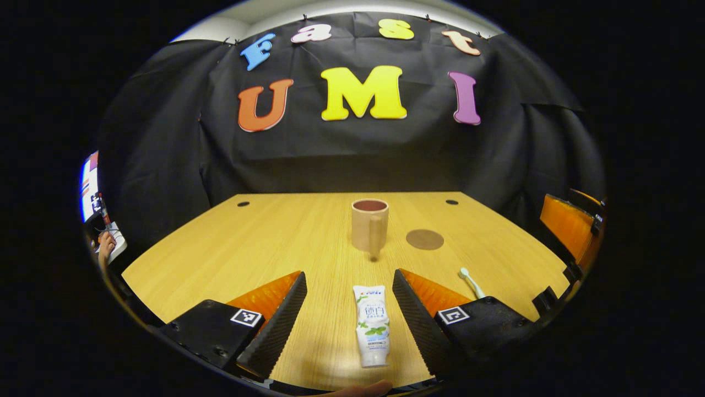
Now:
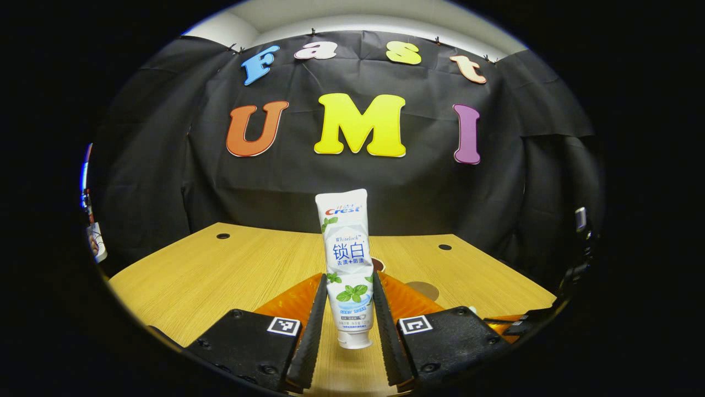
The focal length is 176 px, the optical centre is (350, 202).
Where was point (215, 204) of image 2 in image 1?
[233, 177]
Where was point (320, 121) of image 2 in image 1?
[325, 92]
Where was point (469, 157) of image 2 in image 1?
[469, 118]
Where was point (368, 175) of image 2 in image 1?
[374, 136]
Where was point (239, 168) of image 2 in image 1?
[253, 142]
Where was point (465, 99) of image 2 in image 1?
[460, 68]
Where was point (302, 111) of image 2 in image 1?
[306, 86]
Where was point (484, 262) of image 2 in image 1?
[489, 217]
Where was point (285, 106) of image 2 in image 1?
[290, 83]
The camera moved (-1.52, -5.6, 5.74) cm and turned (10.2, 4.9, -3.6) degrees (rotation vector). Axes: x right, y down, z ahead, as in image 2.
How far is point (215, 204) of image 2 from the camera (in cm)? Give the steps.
Match in image 1: (233, 177)
Lens distortion: too large to triangulate
Depth by eye ~ 62.8 cm
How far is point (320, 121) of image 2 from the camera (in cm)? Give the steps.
Match in image 1: (325, 92)
Lens distortion: too large to triangulate
Depth by eye ~ 60.9 cm
